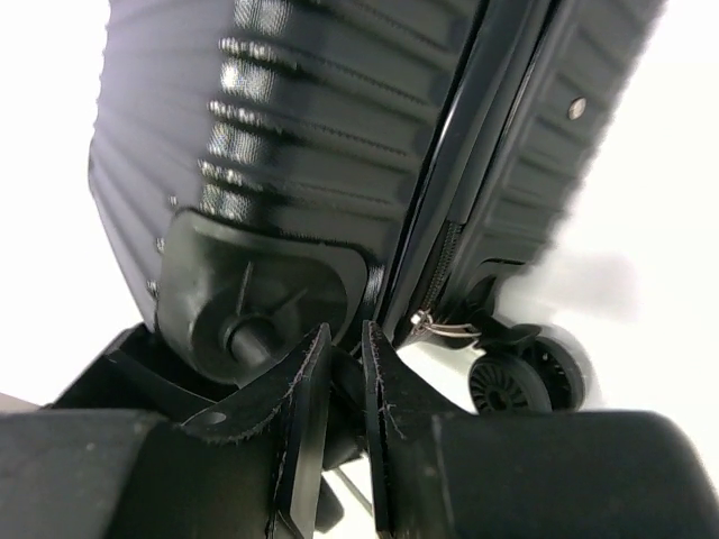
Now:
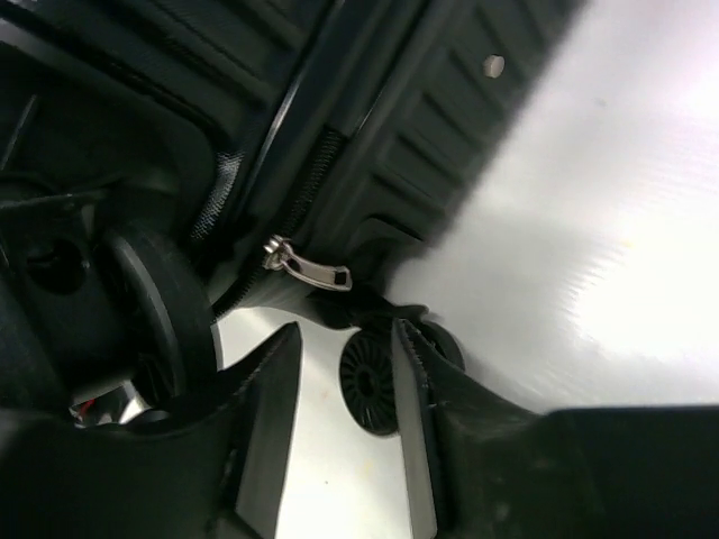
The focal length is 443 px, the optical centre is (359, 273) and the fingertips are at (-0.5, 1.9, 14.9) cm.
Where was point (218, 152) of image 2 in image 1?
[369, 263]
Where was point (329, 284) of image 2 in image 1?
[459, 333]
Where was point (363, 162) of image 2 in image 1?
[475, 230]
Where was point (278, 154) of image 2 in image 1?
[410, 256]
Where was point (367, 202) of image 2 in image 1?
[480, 253]
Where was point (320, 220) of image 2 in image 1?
[448, 284]
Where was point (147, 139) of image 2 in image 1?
[319, 272]
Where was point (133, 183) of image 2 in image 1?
[314, 297]
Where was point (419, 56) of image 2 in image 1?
[513, 135]
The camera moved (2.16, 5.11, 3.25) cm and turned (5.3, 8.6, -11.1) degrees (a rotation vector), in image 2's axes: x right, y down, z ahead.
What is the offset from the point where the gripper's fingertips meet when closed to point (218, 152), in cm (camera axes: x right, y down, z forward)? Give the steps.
Match in image 1: (369, 263)
Lens distortion: small
With the camera's turn undone = (369, 263) rotated by (-5.3, -8.6, 11.1) degrees = (300, 300)
Disparity in y = 300 − 152 = 148 px
Pixels from centre = 300 − 273 = 27 px
Depth = (focal length × move down − pixels from centre × move ahead) ÷ disparity = (443 × 5.11 − 27 × 3.25) ÷ 148 = (2263.73 − 87.75) ÷ 148 = 2175.98 ÷ 148 = 14.7 cm
Right of the camera = (x − centre x) × depth ÷ focal length = (218 − 359) × 14.7 ÷ 443 = -4.7 cm
Down from the camera = (y − centre y) × depth ÷ focal length = (152 − 273) × 14.7 ÷ 443 = -4.0 cm
From the fingertips = (right, down, depth) − fingertips = (-4.7, -4.0, 14.7) − (-0.5, 1.9, 14.9) = (-4.2, -5.9, -0.2) cm
Between the fingers? no
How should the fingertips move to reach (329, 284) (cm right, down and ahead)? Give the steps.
Match in image 1: (459, 333)
Lens distortion: small
With the camera's turn undone = (459, 333) rotated by (-5.3, -8.6, 11.1) degrees = (375, 385)
Disparity in y = 385 − 284 = 101 px
Pixels from centre = 385 − 273 = 112 px
Depth = (focal length × move down − pixels from centre × move ahead) ÷ disparity = (443 × 5.11 − 112 × 3.25) ÷ 101 = (2263.73 − 364) ÷ 101 = 1899.73 ÷ 101 = 18.8 cm
Right of the camera = (x − centre x) × depth ÷ focal length = (329 − 359) × 18.8 ÷ 443 = -1.3 cm
Down from the camera = (y − centre y) × depth ÷ focal length = (284 − 273) × 18.8 ÷ 443 = 0.5 cm
From the fingertips = (right, down, depth) − fingertips = (-1.3, 0.5, 18.8) − (-0.5, 1.9, 14.9) = (-0.8, -1.4, 3.9) cm
Between the fingers? no
